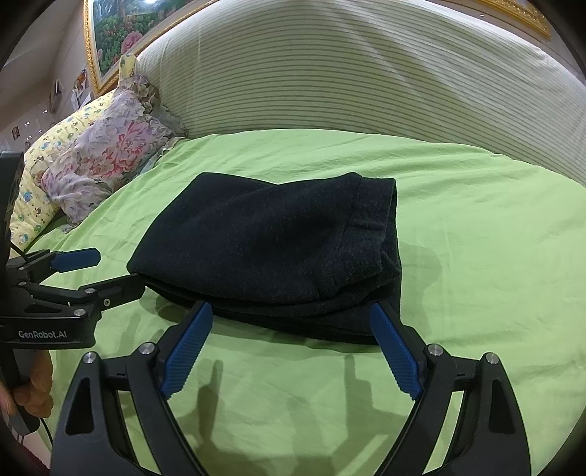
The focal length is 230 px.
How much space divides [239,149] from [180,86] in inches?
10.57

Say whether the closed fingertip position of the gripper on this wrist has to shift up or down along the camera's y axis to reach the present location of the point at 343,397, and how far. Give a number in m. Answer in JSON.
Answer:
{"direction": "down", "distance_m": 0.064}

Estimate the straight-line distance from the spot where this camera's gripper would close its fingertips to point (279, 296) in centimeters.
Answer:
1.2

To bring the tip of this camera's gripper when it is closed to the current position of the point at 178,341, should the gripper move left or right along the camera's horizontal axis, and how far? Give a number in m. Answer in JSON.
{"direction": "left", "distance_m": 0.048}

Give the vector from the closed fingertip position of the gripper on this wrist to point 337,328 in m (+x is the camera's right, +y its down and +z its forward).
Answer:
(0.027, 0.018, 0.005)

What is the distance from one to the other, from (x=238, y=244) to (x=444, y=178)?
276 mm

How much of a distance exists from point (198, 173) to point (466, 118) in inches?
19.16

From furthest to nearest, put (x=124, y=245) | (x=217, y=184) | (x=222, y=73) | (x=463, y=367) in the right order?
(x=222, y=73), (x=124, y=245), (x=217, y=184), (x=463, y=367)

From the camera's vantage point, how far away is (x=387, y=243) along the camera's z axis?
142mm

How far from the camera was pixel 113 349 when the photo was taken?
0.530ft

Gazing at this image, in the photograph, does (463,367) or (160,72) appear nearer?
(463,367)

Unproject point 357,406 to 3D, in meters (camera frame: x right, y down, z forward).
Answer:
(0.042, 0.105, 0.113)

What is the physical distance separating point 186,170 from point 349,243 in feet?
1.177

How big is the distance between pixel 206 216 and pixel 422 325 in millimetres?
193

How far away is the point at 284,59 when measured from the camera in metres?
0.298

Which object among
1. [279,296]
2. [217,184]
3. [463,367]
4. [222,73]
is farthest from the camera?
[222,73]

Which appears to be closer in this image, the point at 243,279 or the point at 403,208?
the point at 243,279

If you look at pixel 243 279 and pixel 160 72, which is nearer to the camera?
pixel 243 279

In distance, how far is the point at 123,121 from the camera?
1.262ft

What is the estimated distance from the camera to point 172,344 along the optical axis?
0.076 metres

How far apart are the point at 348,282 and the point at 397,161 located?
0.235 meters

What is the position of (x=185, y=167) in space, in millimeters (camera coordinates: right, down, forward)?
(-206, -145, 386)

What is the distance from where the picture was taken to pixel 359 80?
0.955 feet

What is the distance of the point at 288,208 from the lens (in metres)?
0.159

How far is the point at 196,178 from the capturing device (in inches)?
8.74

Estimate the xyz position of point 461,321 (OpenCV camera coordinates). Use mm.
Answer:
(133, 62, 132)

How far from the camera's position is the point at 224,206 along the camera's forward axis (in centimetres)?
18.1
